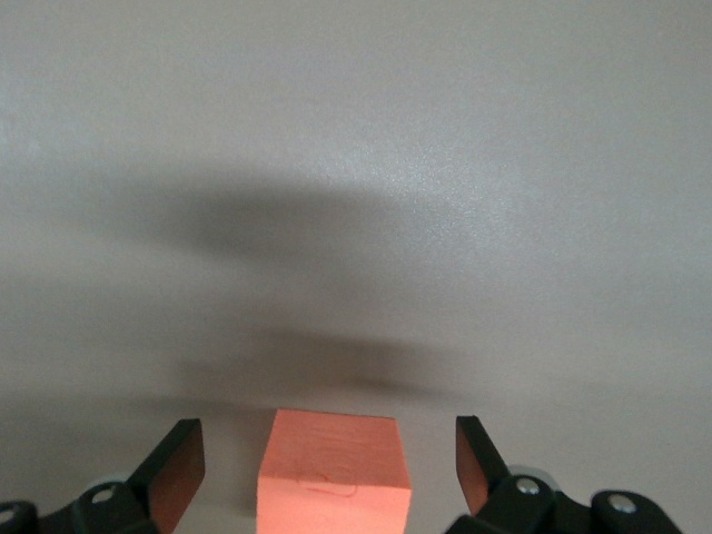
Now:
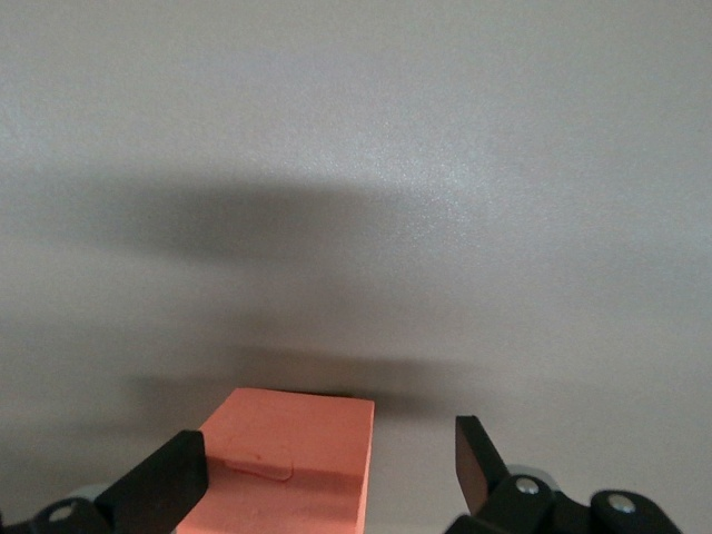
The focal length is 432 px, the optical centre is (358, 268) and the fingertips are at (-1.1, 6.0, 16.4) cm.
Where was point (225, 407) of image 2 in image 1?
[278, 431]
